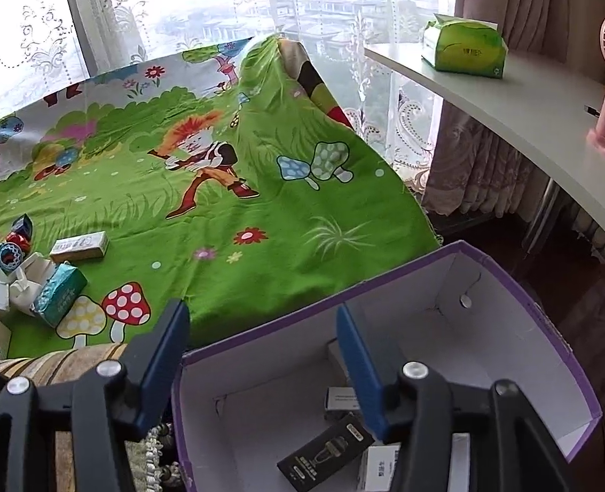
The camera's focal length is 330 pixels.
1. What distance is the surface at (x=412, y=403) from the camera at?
about 7.0 cm
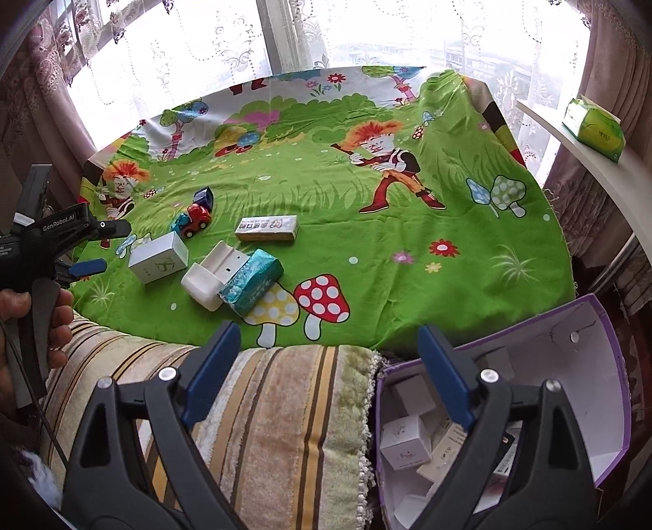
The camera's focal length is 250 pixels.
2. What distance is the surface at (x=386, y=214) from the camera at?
about 31.5 cm
